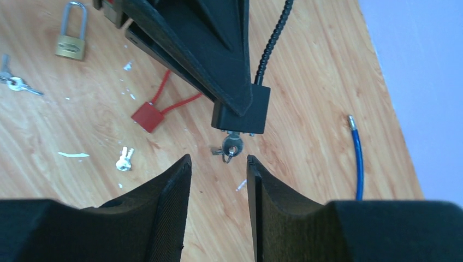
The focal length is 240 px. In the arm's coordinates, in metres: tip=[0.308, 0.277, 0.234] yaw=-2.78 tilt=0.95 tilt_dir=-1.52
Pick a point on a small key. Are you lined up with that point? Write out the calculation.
Small key: pixel (16, 84)
Going straight down, the gripper lands at: (167, 145)
Error right in the picture ≈ -0.180 m
Error up in the picture ≈ 0.076 m
Picture right, in the arm's axes = (cos(yaw), sin(yaw)) = (cos(-2.78), sin(-2.78)) = (-0.935, -0.354)
Picture up, in the arm's axes = (-sin(yaw), cos(yaw)) = (0.354, -0.935)
Move = error right · picture right + error up · picture up = -0.180 · (-0.935, -0.354) + 0.076 · (0.354, -0.935) = (0.195, -0.007) m
New position = tip + move = (0.308, 0.277) + (0.195, -0.007) = (0.503, 0.270) m
Length of the move = √(0.195² + (-0.007)²) = 0.195 m
Lined up (within 0.02 m)? 0.195 ≥ 0.02, so no
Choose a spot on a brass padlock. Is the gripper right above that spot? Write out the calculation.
Brass padlock: pixel (70, 45)
Going straight down, the gripper lands at: (167, 145)
Error right in the picture ≈ -0.124 m
Error up in the picture ≈ 0.128 m
Picture right, in the arm's axes = (cos(yaw), sin(yaw)) = (cos(-2.78), sin(-2.78)) = (-0.935, -0.354)
Picture up, in the arm's axes = (-sin(yaw), cos(yaw)) = (0.354, -0.935)
Move = error right · picture right + error up · picture up = -0.124 · (-0.935, -0.354) + 0.128 · (0.354, -0.935) = (0.161, -0.076) m
New position = tip + move = (0.308, 0.277) + (0.161, -0.076) = (0.469, 0.201) m
Length of the move = √(0.161² + (-0.076)²) = 0.178 m
Lined up (within 0.02 m)? 0.178 ≥ 0.02, so no
